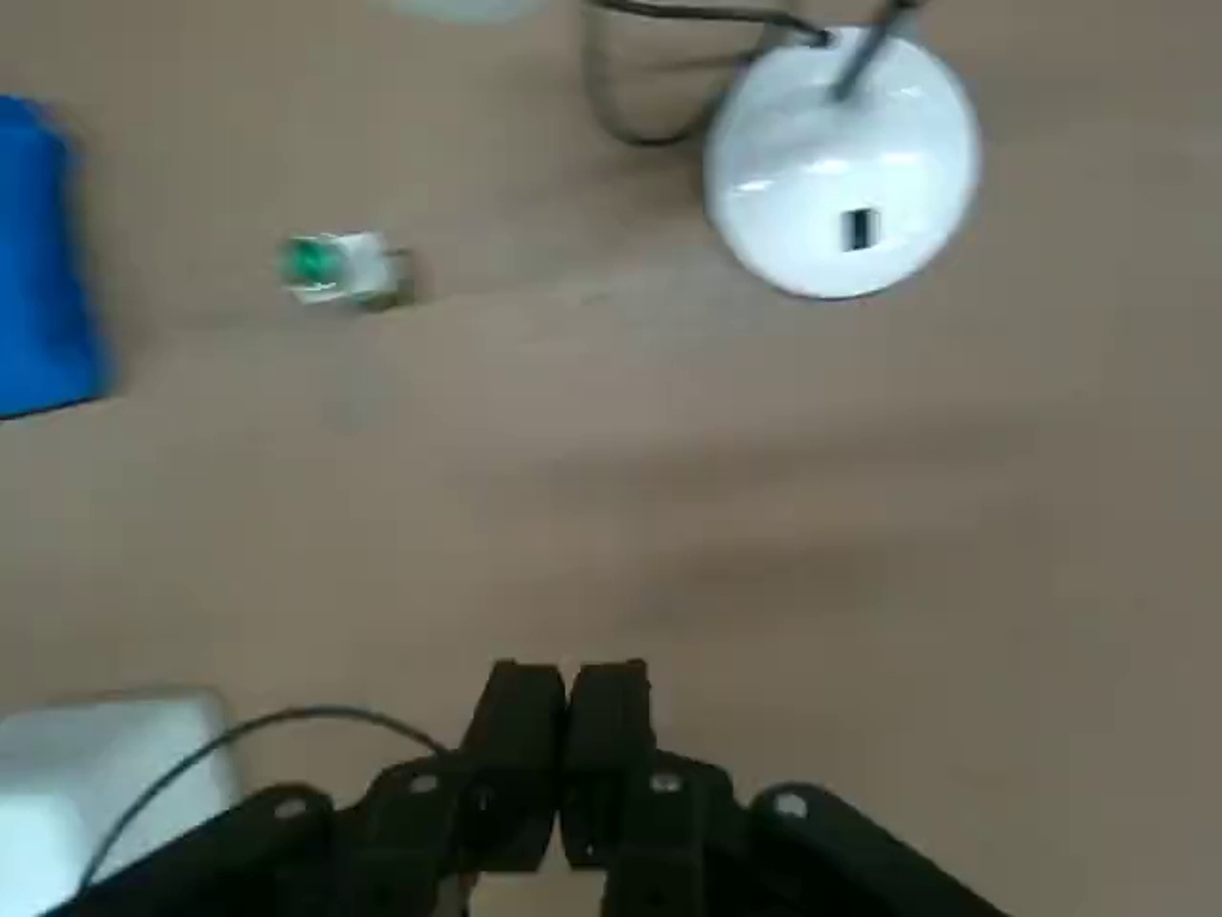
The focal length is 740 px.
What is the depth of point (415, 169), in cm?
42.1
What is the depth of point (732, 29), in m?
0.40
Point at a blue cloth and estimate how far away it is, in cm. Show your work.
Location: (52, 362)
Edges: (52, 130), (52, 405)
Size in the image = 405 - 130 = 275 px
Physical size ≈ 16.0 cm
Depth = focal length × physical size / size in the image = 740 × 16.0 / 275 = 43.1 cm
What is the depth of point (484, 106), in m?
0.41
